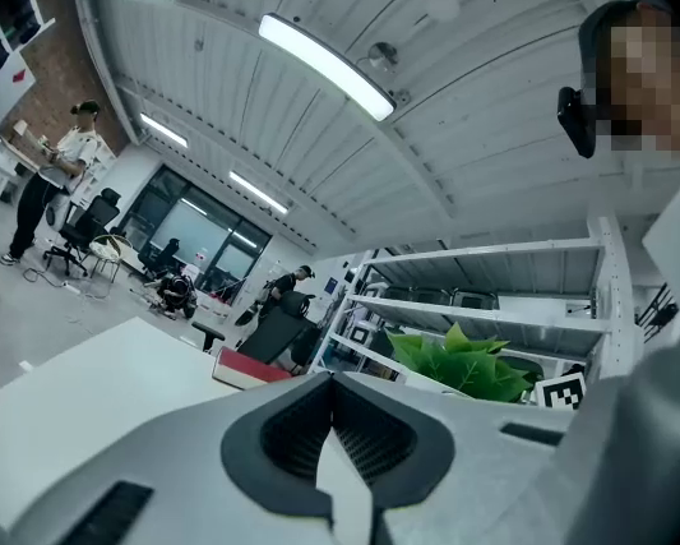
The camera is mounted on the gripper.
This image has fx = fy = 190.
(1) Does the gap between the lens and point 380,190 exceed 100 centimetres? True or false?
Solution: True.
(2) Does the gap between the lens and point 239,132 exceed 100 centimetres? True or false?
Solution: True.
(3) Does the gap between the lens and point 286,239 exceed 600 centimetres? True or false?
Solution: False.
